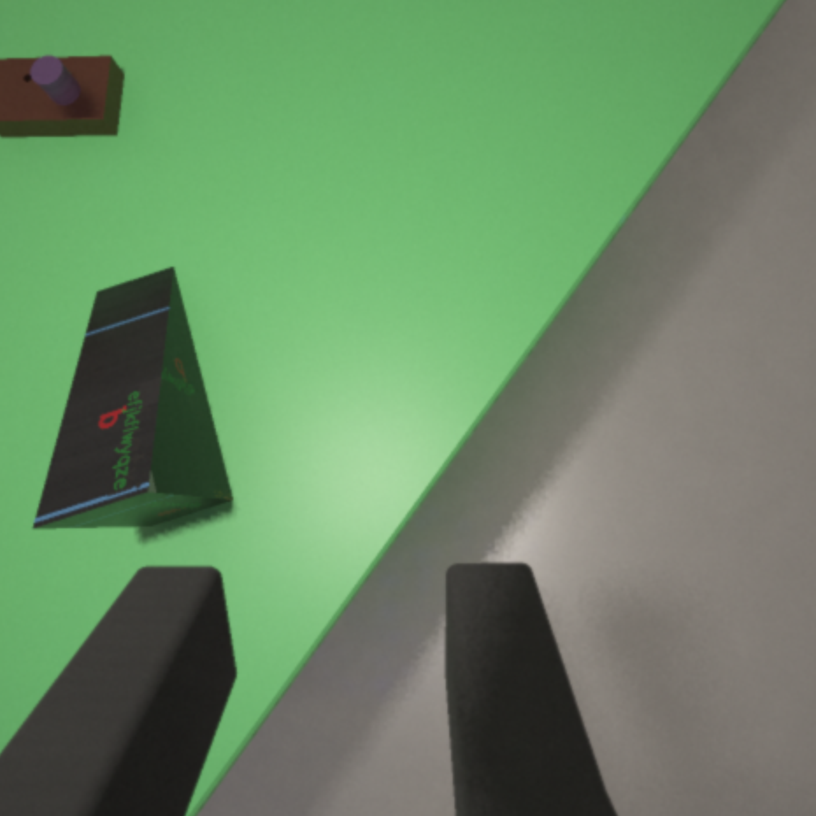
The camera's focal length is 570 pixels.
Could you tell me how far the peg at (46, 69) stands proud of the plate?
approx. 1.5 cm
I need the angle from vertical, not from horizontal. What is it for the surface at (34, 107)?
approx. 90°
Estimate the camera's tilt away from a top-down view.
approx. 12°
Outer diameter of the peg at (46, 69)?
approx. 1.7 cm
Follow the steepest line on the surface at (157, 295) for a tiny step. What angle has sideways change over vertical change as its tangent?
approx. 58°
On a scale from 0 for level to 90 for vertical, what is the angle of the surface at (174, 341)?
approx. 89°
